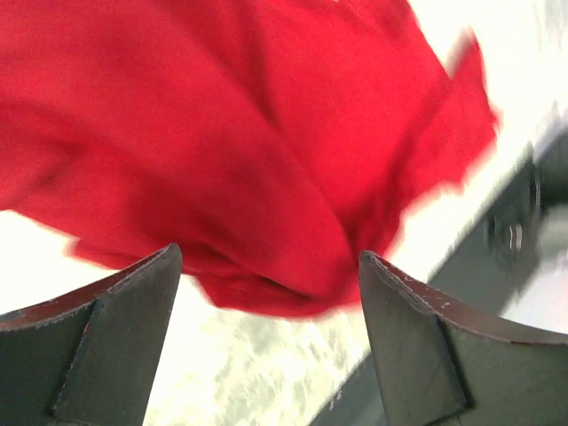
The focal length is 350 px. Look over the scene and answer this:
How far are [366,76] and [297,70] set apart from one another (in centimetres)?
6.9

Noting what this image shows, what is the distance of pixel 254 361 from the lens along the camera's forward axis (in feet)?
0.947

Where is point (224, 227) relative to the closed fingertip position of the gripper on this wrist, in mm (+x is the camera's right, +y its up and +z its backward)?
(-33, 10, -80)

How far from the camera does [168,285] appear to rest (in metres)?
0.133

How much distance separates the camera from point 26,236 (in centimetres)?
21.9

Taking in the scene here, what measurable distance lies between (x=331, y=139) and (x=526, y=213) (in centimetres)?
28.0

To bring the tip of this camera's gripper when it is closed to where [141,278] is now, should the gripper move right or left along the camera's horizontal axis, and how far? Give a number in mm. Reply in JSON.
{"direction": "left", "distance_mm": 38}

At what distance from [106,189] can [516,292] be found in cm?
46.3

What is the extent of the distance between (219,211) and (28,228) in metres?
0.122

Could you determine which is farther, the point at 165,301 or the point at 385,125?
the point at 385,125

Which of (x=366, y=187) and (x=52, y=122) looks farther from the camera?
(x=366, y=187)

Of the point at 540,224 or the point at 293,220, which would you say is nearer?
the point at 293,220

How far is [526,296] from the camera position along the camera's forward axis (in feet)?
1.423

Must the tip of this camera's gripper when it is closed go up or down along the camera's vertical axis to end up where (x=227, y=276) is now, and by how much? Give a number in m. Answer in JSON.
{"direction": "down", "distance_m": 0.026}

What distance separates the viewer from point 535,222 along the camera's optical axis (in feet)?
1.383

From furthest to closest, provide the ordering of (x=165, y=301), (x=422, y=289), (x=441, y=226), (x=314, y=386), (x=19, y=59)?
(x=441, y=226) → (x=314, y=386) → (x=19, y=59) → (x=165, y=301) → (x=422, y=289)

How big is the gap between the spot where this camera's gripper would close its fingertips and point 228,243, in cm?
8.8

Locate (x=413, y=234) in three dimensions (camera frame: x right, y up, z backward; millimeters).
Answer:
(133, -20, -353)

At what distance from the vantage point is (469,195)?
15.14 inches

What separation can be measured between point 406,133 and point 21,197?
31.6 cm

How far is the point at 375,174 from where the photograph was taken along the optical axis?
328 mm

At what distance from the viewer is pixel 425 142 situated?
34.6 centimetres

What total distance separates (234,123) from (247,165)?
28 mm

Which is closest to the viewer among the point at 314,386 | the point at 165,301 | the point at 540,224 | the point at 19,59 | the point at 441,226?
the point at 165,301

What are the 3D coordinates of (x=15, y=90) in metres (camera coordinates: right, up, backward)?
(-0.148, 0.069, -0.190)

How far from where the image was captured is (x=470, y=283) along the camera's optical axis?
15.35 inches

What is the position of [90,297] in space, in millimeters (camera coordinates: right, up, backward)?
(-50, -21, -89)
